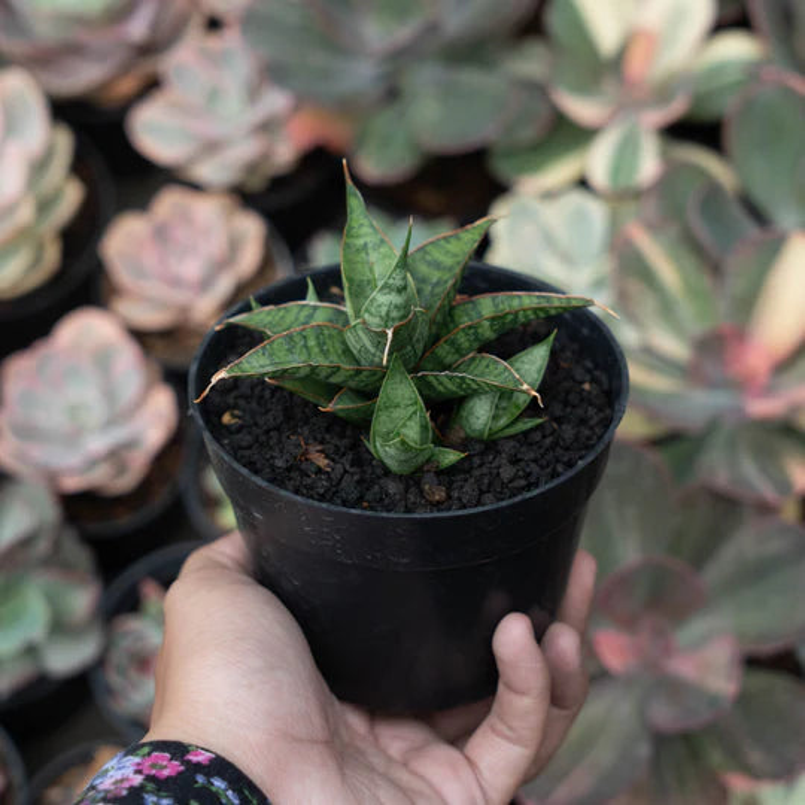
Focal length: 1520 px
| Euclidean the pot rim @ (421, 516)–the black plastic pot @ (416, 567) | 0.018 metres |
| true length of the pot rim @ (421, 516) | 0.109 metres |
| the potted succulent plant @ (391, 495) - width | 0.099 metres |
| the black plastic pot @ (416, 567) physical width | 0.117 metres |
